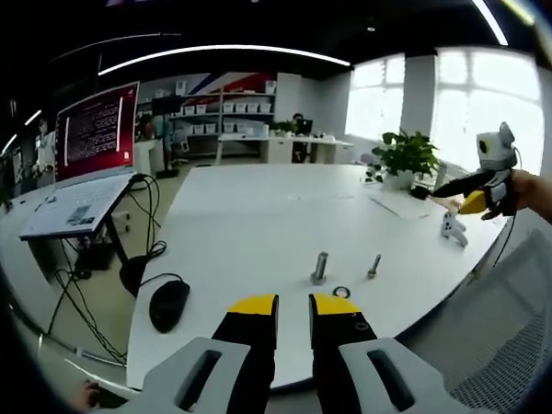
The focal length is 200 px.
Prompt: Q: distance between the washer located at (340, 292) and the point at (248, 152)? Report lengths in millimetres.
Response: 5413

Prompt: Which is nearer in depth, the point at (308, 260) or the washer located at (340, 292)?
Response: washer located at (340, 292)

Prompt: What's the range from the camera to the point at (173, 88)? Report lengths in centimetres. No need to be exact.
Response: 467

